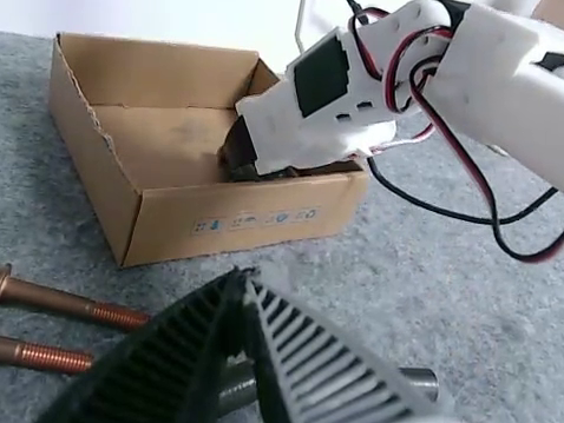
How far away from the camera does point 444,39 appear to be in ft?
0.651

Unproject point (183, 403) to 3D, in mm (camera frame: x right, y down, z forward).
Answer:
(-16, 32, 90)

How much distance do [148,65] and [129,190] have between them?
0.494 feet

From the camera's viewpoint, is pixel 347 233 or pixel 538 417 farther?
pixel 347 233

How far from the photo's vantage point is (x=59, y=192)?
29.4 cm

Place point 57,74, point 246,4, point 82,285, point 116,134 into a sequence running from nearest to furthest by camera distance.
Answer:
point 82,285 < point 57,74 < point 116,134 < point 246,4

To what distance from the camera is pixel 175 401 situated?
0.090m

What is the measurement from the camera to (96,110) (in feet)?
1.182

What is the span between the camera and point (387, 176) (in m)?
0.445

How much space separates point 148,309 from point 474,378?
0.182m

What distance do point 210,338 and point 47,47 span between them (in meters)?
0.372

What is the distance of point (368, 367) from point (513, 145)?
0.406 ft

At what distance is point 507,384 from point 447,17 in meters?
0.210

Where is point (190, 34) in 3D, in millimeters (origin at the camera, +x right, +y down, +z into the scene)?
(-81, -156, 465)

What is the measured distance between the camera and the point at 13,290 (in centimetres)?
22.5

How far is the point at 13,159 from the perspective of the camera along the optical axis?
0.300 meters

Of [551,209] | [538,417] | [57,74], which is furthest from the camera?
[551,209]

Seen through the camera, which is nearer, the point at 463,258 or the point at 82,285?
the point at 82,285

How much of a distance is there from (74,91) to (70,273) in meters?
0.105

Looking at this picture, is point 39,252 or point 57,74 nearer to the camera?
point 39,252

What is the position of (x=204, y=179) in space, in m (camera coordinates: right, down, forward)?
(-0.050, -0.021, 0.346)

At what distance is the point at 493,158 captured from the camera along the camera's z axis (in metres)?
0.555

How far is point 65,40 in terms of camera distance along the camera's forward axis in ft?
1.056
